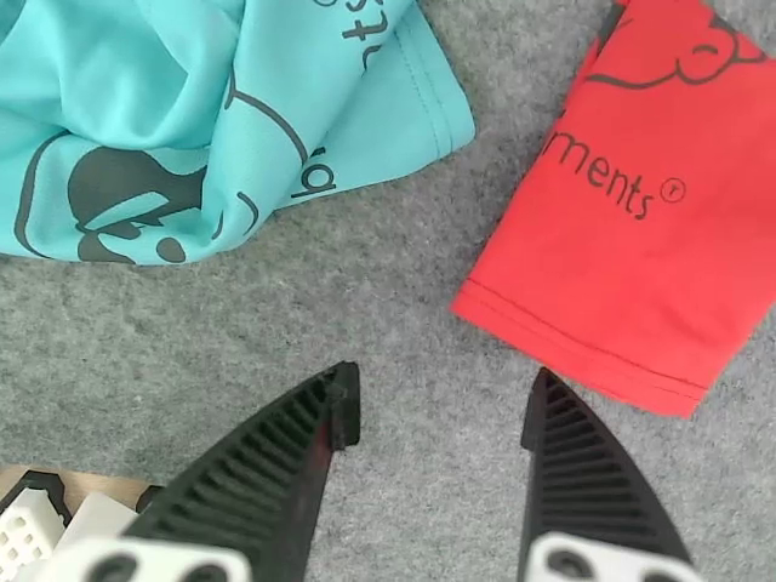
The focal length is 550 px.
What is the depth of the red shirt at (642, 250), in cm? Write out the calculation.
True span ≈ 16.5 cm
Opposite edges: (573, 378), (754, 44)
Span in pixels = √((754 - 573)² + (378 - 44)²) = 380 px
Distance = focal length · true span / span in pixels = 550 · 16.5 / 380 = 23.9 cm
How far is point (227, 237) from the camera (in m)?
0.193
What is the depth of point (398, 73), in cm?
21.7
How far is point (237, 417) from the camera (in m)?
0.264
